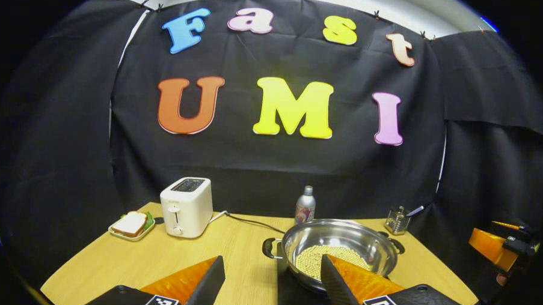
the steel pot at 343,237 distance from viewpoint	41.2 centimeters
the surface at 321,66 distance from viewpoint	80.6 centimeters
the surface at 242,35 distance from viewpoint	77.3 centimeters
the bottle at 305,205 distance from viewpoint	53.9 centimeters
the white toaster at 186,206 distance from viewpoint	47.5 centimeters
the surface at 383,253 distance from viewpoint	32.0 centimeters
